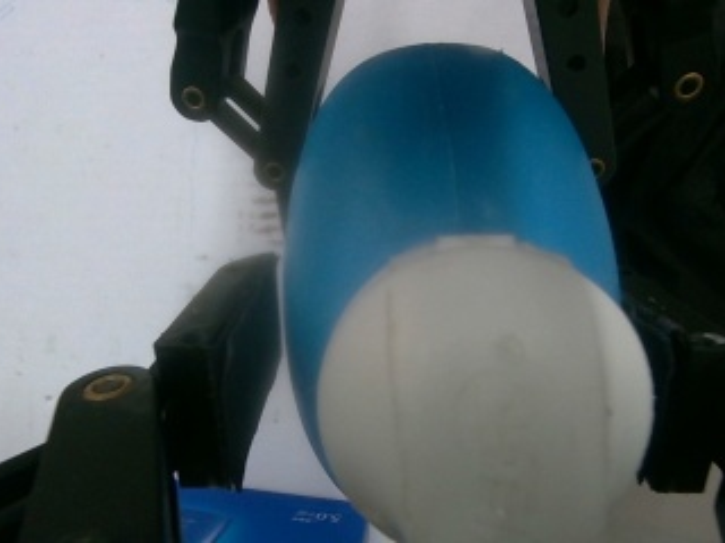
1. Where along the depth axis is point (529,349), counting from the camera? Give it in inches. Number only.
2.3
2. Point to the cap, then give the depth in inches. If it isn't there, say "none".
(481,383), 2.2 in
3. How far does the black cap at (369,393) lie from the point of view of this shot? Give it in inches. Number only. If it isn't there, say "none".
none
